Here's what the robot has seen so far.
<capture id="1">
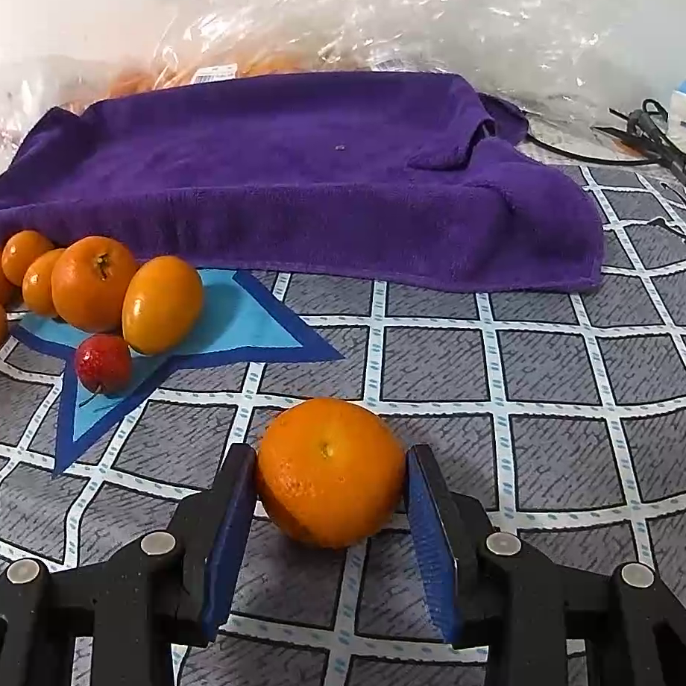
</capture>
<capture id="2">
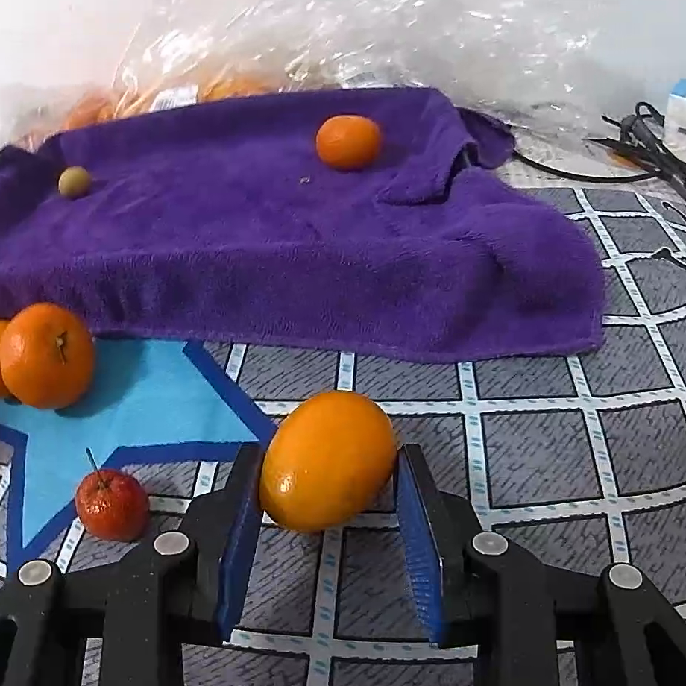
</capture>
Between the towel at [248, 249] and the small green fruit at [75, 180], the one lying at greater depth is the small green fruit.
